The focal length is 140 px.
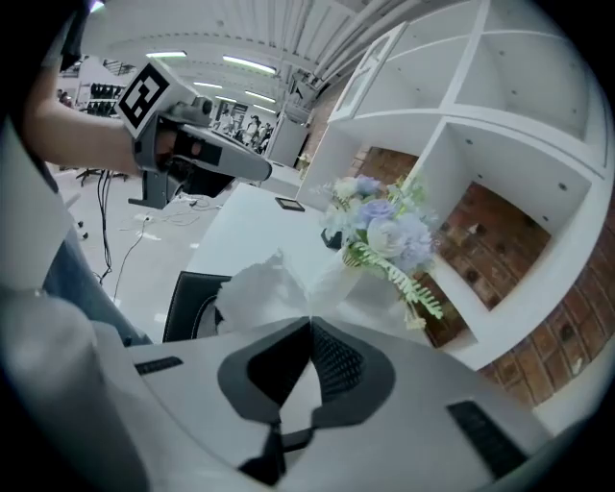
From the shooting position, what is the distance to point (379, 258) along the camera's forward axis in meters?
0.135

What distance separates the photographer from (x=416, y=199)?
0.525ft

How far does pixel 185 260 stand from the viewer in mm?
883

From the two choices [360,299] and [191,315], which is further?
[360,299]

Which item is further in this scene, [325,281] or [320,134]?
[320,134]

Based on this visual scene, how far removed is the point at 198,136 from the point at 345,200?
18.9 cm

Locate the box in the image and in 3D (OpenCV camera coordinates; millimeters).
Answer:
[196, 304], at (-146, 73, 150)

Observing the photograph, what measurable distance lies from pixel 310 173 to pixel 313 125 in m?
2.207

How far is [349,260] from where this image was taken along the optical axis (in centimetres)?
22.4

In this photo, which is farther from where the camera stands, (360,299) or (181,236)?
(181,236)

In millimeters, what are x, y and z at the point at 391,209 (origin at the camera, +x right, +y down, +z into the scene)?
(84, -38, 137)

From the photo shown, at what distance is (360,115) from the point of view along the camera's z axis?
402 mm

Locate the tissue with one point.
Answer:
(258, 289)

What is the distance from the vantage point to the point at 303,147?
2414 mm

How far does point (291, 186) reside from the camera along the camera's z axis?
132.3cm

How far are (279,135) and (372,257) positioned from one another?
287.5cm

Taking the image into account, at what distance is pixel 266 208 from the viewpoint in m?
0.646

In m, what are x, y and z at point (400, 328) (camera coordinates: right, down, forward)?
(0.276, 0.252, 0.373)

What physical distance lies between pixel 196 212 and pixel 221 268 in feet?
4.866
